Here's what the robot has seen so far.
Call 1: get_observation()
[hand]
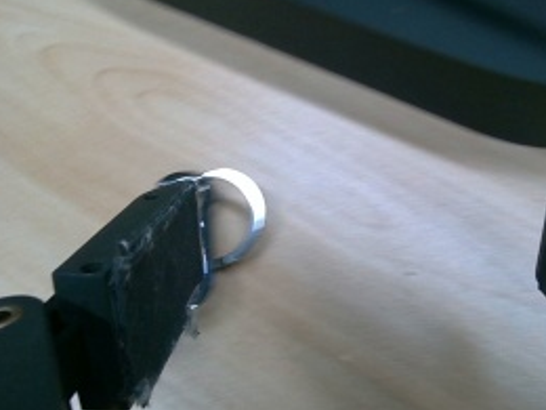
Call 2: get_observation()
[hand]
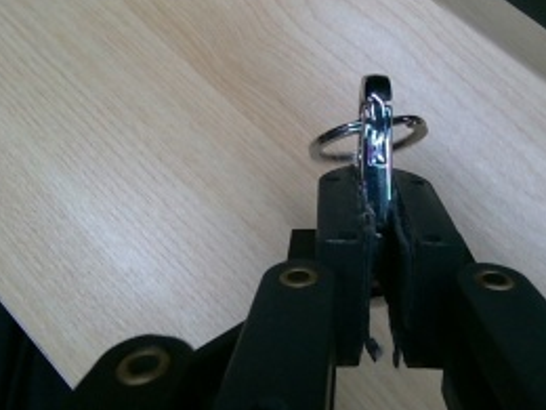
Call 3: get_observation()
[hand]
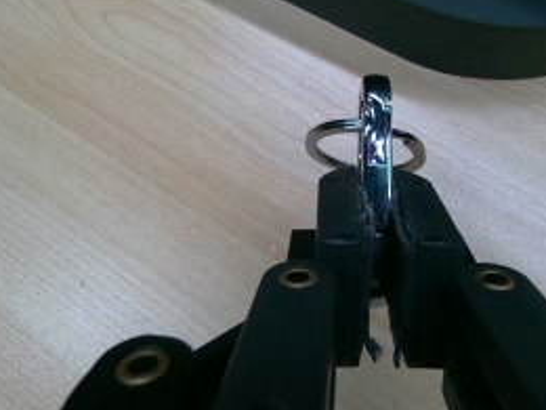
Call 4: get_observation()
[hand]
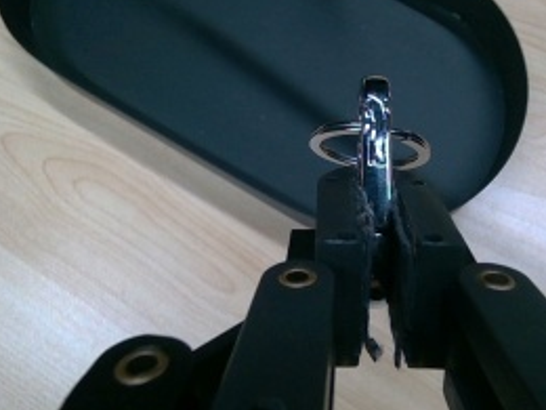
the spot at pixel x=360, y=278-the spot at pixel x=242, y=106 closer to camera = the spot at pixel x=360, y=278
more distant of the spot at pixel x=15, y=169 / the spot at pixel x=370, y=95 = the spot at pixel x=15, y=169
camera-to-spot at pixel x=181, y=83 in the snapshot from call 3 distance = 17.7 cm
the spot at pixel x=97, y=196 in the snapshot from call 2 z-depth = 15.3 cm
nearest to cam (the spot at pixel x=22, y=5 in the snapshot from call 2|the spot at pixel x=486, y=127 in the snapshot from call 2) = the spot at pixel x=486, y=127 in the snapshot from call 2
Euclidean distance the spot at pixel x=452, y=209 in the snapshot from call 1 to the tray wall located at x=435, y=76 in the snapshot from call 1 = 4.2 cm
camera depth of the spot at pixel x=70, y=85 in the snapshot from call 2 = 16.4 cm
